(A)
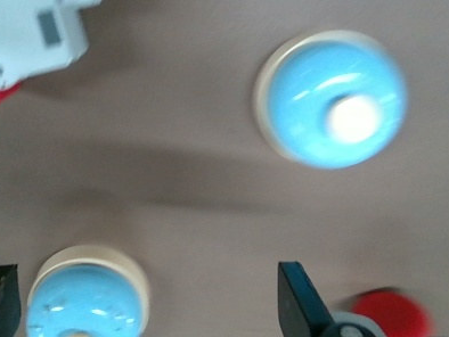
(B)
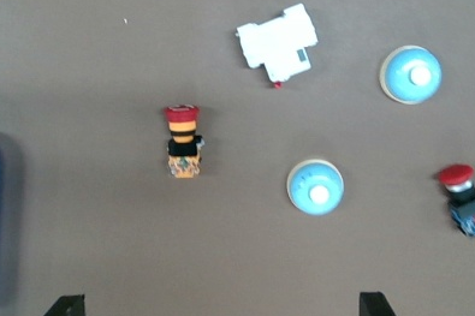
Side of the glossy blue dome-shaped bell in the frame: right.
